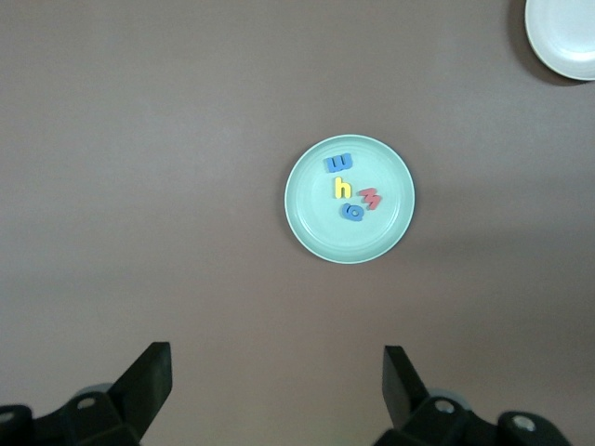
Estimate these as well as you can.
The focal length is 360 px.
> How far in front of the tool tip does the blue plate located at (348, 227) sit along the gripper's axis, ignoring sideways offset? Answer in a sentence.
To be level with the blue plate, the gripper must still advance 0.423 m.
> Give the horizontal offset in the image from the fingertips to the blue plate. Answer in a sentence.
The horizontal offset in the image from the tool tip to the blue plate is 0.087 m to the right.
